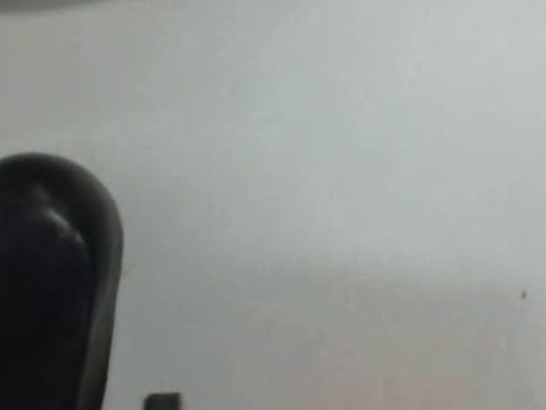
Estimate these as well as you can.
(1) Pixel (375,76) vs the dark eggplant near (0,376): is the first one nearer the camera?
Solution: No.
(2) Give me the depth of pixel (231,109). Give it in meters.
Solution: 0.242 meters.
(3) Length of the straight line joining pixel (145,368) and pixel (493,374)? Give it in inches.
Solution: 3.3 inches.
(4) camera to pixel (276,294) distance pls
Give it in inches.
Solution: 9.2 inches.
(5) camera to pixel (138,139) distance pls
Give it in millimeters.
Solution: 239 millimeters.
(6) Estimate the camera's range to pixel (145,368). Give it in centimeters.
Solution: 22.9 centimeters.
